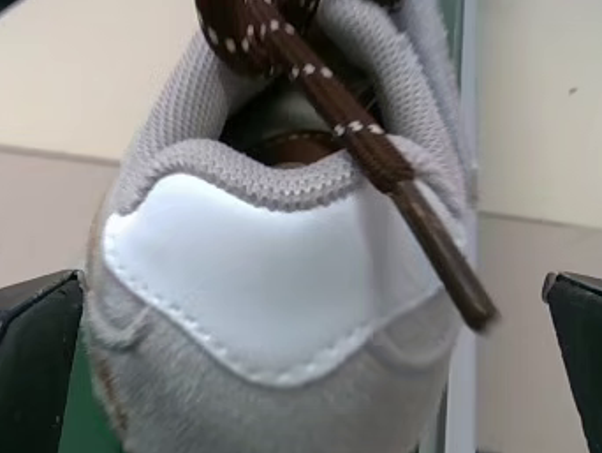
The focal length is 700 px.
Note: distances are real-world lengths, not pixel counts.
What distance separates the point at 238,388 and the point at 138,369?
0.055ft

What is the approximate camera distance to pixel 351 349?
0.098 m

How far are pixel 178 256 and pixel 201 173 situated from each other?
13 millimetres

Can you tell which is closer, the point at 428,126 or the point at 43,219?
the point at 428,126

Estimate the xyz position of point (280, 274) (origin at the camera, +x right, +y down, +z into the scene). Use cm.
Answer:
(-0.3, 0.7, 10.0)

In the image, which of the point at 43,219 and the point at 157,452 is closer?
the point at 157,452

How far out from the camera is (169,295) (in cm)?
10.2

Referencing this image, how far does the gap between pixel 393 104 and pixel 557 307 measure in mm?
40

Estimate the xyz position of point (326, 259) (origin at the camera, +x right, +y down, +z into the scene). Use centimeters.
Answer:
(0.3, 0.5, 9.9)

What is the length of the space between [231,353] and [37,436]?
0.029 metres

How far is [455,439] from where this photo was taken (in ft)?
0.398

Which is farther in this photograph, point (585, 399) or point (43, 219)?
point (43, 219)

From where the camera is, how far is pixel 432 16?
4.86 inches

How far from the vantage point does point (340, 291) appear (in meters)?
0.100

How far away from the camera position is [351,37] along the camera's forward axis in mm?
117

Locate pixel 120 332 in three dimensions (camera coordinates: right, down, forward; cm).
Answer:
(-2.7, 1.6, 10.3)

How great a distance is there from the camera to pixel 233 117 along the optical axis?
0.396 ft

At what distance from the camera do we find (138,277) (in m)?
0.103

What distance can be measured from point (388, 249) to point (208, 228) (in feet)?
0.085

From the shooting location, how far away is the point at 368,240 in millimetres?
99

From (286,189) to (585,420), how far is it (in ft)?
0.169
